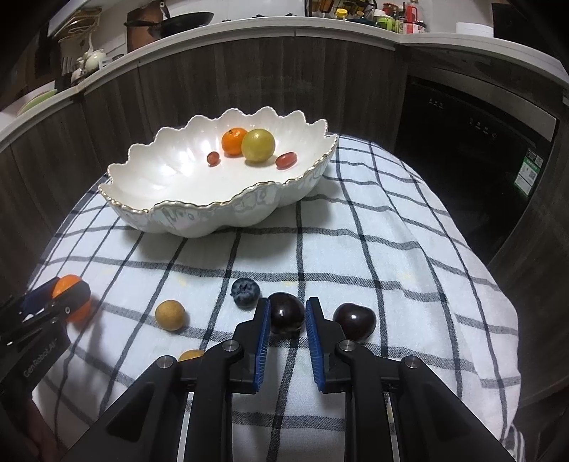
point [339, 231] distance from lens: 20 cm
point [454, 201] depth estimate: 45 cm
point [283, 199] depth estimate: 18 cm
